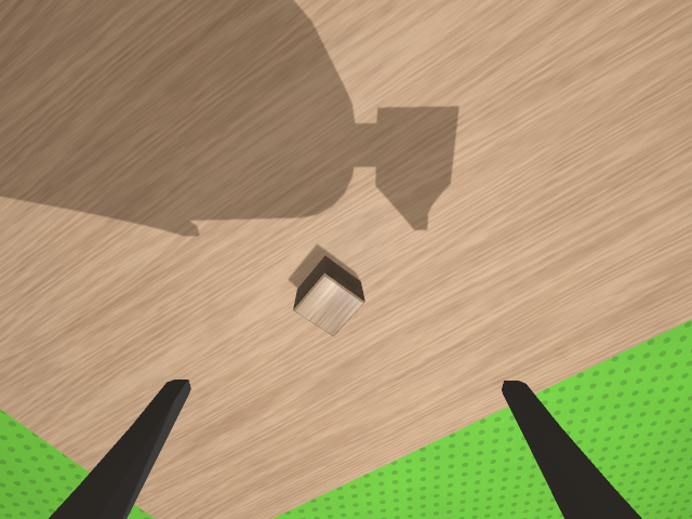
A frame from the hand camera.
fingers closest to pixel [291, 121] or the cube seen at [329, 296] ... cube seen at [329, 296]
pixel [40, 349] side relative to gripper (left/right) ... left
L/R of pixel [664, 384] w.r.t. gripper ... right
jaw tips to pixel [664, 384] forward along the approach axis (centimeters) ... 10
